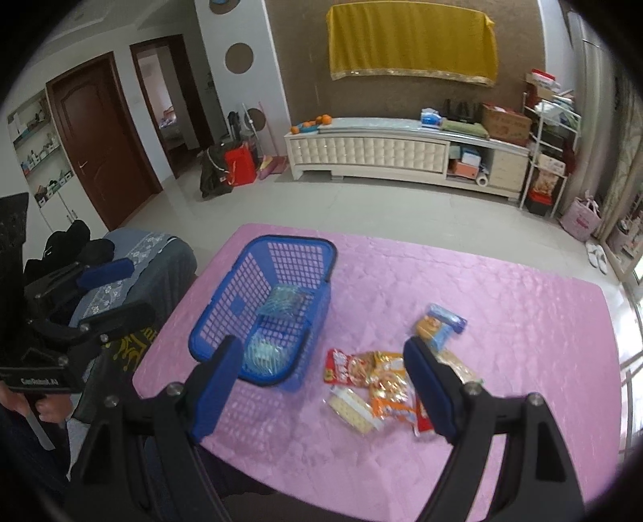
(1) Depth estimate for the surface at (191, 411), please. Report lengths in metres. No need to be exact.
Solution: Looks like 0.06 metres.
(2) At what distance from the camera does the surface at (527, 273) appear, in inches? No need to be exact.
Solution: Its depth is about 17 inches.
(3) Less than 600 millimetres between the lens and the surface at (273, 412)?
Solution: Yes
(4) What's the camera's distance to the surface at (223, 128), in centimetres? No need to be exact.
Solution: Looks like 266 centimetres.
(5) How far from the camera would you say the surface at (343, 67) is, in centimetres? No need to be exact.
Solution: It's 123 centimetres away.
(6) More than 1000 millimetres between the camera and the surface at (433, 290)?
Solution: No
